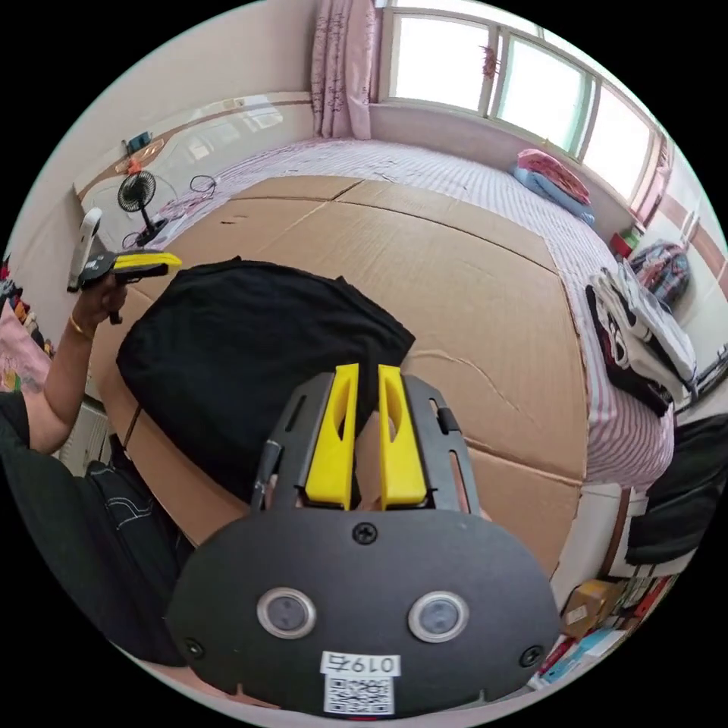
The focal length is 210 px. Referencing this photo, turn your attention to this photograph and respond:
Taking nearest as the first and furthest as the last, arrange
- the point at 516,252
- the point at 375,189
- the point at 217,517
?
the point at 217,517 → the point at 516,252 → the point at 375,189

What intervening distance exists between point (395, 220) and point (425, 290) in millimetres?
370

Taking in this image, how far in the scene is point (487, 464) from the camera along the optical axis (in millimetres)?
292

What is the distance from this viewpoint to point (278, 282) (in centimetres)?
43.8

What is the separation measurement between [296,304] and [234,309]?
5.85 inches

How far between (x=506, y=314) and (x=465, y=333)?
0.147 metres

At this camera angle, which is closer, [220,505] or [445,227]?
[220,505]

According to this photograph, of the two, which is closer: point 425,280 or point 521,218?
point 425,280

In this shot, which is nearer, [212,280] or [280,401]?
[280,401]

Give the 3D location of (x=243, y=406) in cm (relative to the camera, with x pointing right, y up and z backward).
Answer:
(-19.0, -5.4, -29.3)

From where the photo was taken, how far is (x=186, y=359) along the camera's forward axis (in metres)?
0.340

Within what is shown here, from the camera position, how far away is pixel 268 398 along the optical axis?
309mm

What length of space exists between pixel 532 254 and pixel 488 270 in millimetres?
335

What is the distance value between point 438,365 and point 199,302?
56.7 cm

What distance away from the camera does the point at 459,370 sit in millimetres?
366

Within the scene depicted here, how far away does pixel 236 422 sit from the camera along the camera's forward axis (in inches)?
10.67

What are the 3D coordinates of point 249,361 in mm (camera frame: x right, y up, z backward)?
(-212, 17, -348)

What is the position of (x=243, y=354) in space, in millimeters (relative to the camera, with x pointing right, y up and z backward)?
(-228, 30, -355)

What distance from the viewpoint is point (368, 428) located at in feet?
1.047

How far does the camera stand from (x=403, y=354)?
0.346m

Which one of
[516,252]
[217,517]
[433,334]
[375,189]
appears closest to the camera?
[217,517]

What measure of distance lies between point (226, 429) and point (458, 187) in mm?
1598

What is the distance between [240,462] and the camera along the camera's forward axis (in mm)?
252
